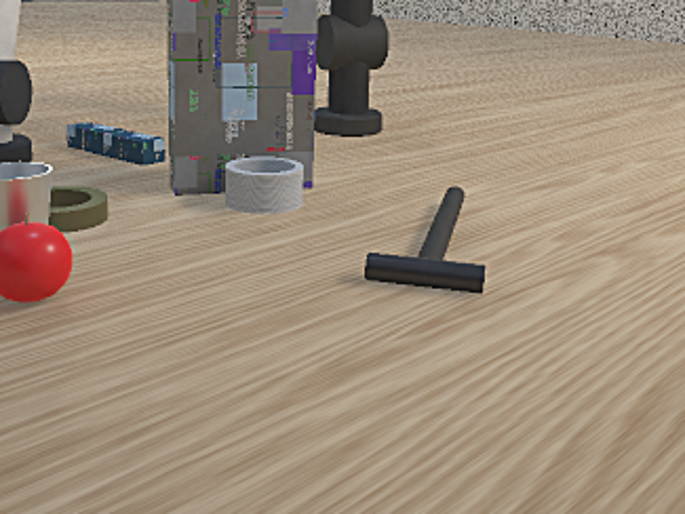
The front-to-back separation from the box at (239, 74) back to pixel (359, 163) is 23 centimeters.
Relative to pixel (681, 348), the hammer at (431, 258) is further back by 11 centimeters.
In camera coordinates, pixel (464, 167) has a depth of 127 centimeters.
